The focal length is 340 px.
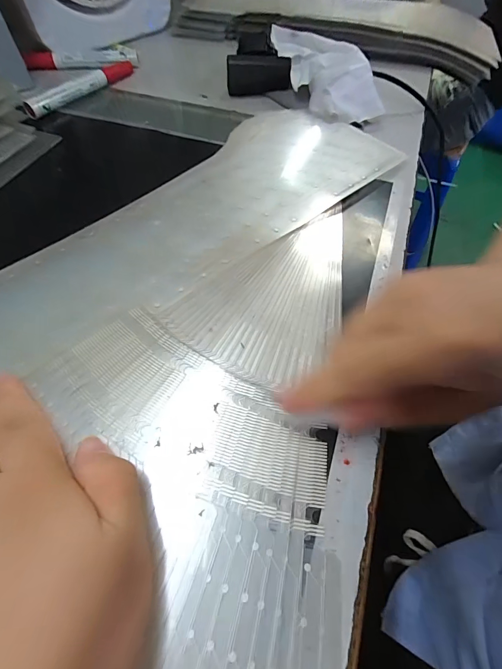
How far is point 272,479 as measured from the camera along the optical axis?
16.6cm

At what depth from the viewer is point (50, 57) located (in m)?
0.40

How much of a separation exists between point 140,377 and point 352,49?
1.360 ft

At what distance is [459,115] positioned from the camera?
0.96 metres

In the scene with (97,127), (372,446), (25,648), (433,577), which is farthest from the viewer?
(97,127)

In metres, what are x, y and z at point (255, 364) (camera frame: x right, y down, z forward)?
(0.003, 0.017, 0.196)

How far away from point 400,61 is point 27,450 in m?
0.58

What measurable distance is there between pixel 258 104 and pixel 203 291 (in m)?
0.28

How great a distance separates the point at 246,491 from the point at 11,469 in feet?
0.34

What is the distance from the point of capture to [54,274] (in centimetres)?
23.1

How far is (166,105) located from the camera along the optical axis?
0.37 m

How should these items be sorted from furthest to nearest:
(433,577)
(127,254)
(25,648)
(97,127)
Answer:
(97,127)
(433,577)
(127,254)
(25,648)

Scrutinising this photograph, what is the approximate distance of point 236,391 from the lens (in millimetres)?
187

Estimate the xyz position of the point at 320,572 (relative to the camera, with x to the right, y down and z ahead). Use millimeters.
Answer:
(30, 103, 147)

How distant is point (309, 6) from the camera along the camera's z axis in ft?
1.66

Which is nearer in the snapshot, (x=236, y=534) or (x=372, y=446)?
(x=236, y=534)

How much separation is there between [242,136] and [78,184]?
0.863 ft

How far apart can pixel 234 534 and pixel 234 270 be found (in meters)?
0.15

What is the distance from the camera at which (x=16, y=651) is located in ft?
0.31

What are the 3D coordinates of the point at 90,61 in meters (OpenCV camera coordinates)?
(-0.194, -0.329, 0.407)

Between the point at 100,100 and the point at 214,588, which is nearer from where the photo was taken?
the point at 214,588

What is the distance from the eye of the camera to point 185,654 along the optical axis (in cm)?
12.9
